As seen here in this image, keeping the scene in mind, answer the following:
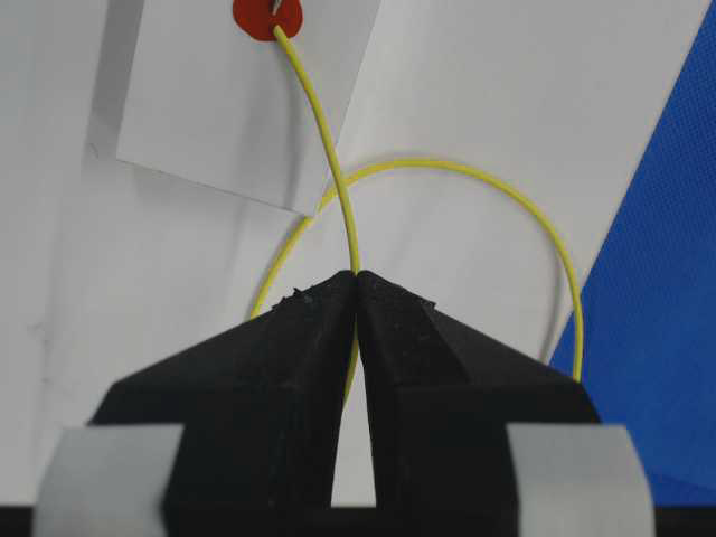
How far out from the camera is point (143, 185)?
20.8cm

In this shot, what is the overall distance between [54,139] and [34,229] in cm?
2.9

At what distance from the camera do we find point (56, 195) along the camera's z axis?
0.681 feet

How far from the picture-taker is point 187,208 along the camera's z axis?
212 mm

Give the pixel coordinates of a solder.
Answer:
[328, 142]

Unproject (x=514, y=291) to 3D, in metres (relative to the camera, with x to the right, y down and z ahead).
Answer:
(0.055, 0.009, 0.232)

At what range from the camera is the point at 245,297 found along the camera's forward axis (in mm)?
224

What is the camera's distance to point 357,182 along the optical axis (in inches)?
8.44

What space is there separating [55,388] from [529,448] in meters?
0.200

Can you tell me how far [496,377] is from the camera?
0.082 meters

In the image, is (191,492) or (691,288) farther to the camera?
(691,288)

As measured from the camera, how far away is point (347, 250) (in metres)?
0.222

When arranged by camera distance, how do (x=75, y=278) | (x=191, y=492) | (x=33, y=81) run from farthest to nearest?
(x=75, y=278), (x=33, y=81), (x=191, y=492)

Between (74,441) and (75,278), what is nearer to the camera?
(74,441)

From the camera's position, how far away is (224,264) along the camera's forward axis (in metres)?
0.219

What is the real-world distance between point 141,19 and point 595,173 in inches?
5.45

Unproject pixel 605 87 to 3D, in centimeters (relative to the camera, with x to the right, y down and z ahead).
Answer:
(7.6, -5.2, 20.8)

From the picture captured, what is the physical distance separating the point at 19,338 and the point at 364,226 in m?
0.114
